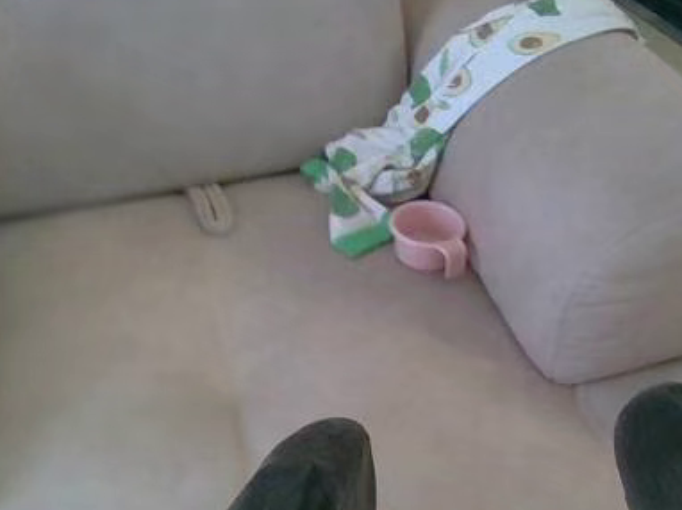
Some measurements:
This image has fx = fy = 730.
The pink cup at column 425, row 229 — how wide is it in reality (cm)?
6.8 centimeters.
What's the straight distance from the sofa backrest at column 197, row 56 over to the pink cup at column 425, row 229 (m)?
0.328 meters.
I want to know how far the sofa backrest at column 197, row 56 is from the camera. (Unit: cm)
79.9 centimeters.
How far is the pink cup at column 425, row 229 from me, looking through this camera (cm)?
75.0 centimeters.
